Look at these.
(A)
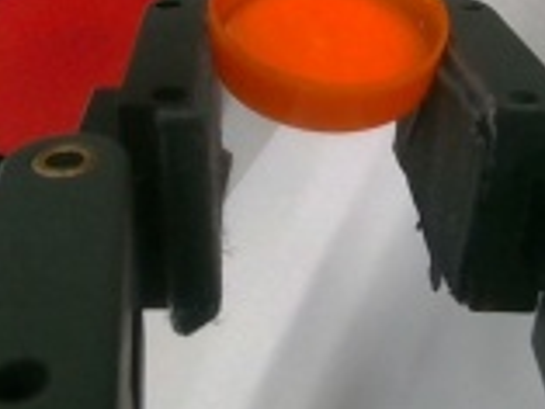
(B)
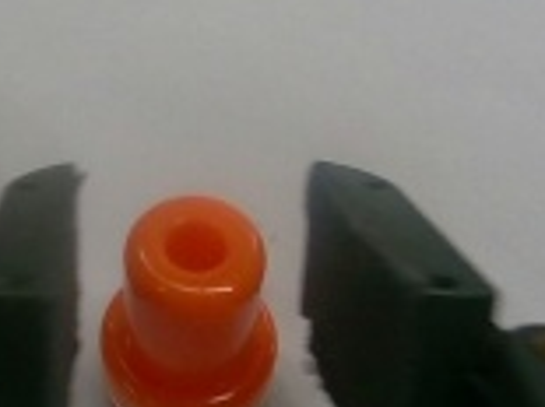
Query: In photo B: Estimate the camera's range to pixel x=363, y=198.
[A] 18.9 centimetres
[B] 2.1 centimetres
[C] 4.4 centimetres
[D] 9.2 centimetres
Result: D
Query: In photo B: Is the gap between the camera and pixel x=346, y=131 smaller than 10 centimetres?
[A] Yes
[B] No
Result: B
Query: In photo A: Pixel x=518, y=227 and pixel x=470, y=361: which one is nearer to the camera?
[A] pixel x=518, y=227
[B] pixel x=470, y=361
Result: A
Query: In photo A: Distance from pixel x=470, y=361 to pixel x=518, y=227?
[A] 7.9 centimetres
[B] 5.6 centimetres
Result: A
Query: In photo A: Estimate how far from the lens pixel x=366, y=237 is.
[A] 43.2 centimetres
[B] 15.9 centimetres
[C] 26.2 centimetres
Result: B
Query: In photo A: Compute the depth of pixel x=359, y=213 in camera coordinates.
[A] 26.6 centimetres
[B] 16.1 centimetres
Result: B
